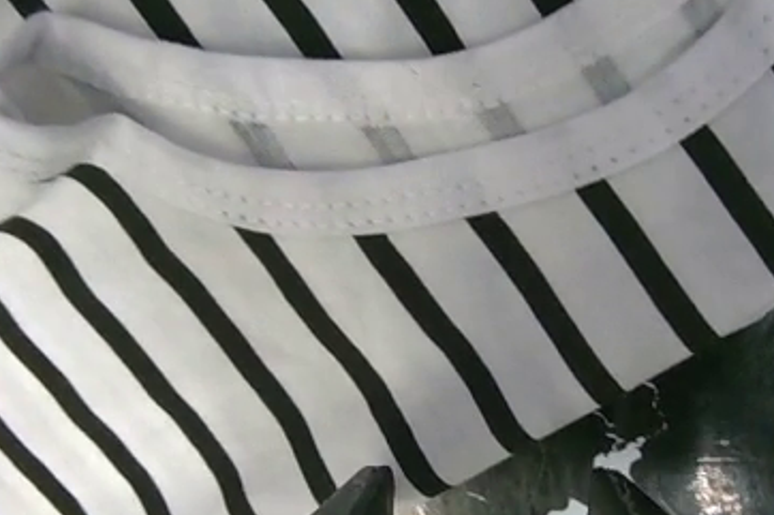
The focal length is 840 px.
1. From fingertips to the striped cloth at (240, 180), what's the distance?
About 6.9 cm.
